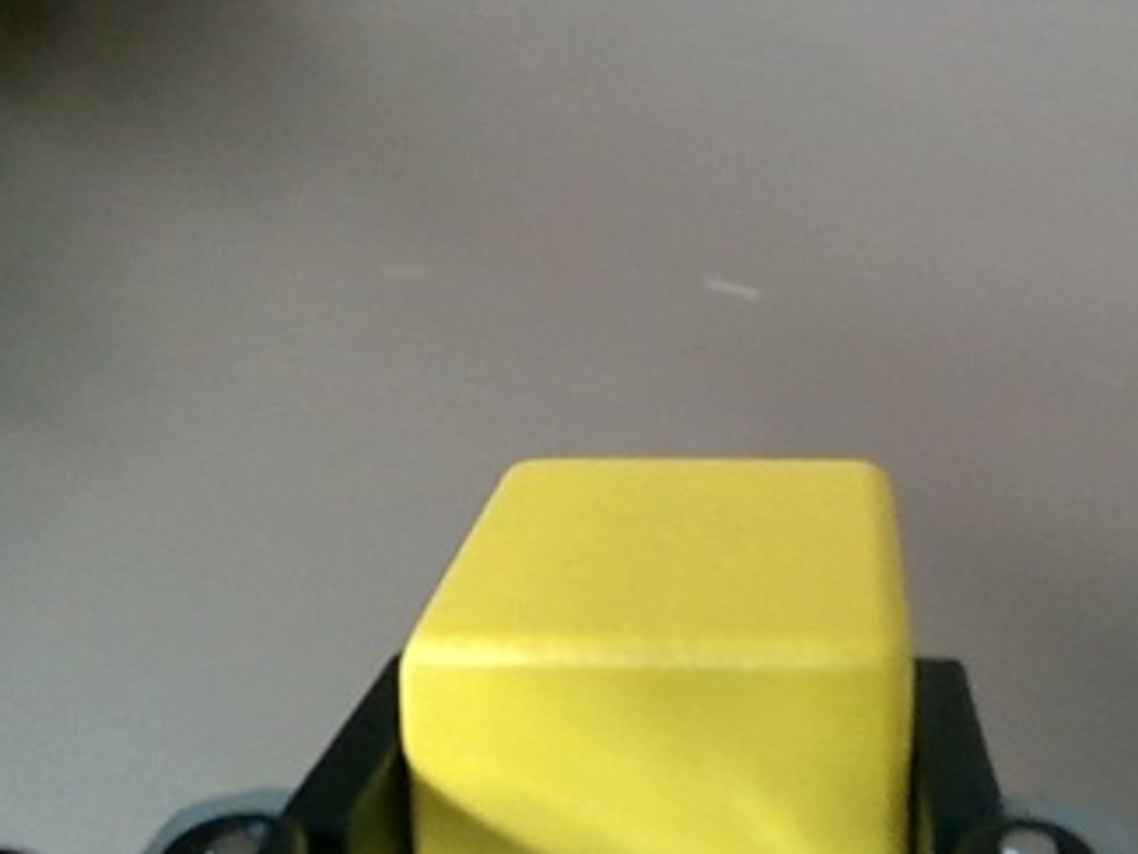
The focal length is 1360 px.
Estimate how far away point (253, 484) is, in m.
0.44
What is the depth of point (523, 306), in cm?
41.2
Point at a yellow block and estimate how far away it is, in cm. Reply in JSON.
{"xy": [660, 656], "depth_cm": 13.3}
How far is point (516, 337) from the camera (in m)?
0.41
